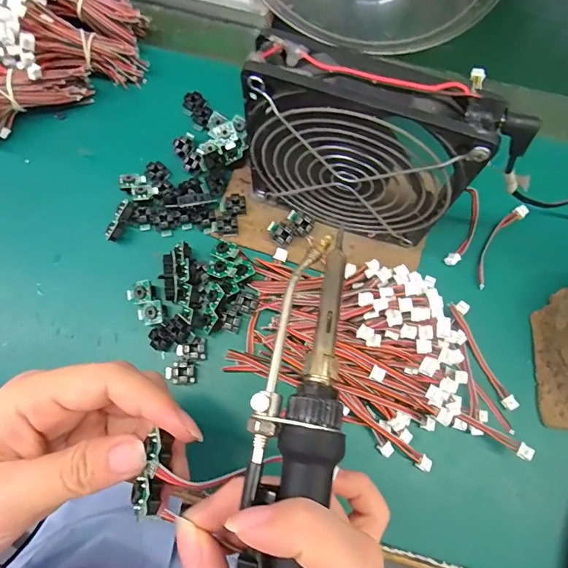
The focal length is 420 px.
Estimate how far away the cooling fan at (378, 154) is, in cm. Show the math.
Endpoints: (240, 72), (523, 155)
True size ≈ 16.8 cm
Apparent size = √((523 - 240)² + (155 - 72)²) = 295 px
Distance from the camera = focal length × true size / apparent size = 420 × 16.8 / 295 = 23.9 cm
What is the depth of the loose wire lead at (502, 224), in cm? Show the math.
Endpoints: (526, 205), (477, 285)
True size ≈ 6.6 cm
Apparent size = √((526 - 477)² + (285 - 205)²) = 94 px
Distance from the camera = focal length × true size / apparent size = 420 × 6.6 / 94 = 29.5 cm
